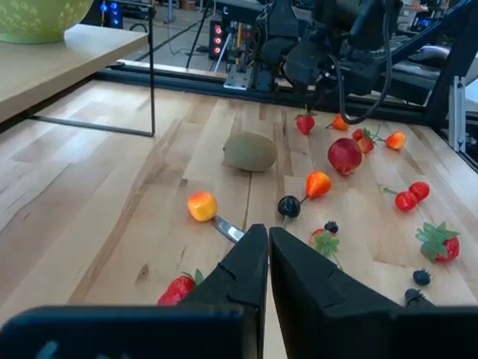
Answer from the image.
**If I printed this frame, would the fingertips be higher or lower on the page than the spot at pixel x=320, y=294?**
higher

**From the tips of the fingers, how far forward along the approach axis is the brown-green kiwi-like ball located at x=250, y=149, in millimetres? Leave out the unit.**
316

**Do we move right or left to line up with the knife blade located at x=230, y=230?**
left

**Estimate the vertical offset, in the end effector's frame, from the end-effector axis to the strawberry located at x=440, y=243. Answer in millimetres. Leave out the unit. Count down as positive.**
114

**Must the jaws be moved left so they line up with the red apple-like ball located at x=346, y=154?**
nope

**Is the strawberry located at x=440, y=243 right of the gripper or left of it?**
right

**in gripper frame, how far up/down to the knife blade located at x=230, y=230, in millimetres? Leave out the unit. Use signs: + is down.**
105

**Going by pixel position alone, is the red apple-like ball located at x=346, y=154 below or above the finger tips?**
above

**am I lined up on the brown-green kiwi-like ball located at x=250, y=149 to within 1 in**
nope

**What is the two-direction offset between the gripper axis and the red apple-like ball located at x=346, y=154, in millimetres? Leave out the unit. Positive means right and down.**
(138, 60)

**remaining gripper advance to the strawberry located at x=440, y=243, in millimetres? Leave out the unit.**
189

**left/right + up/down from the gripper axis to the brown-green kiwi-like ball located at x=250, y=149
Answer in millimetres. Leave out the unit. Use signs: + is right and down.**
(4, 48)

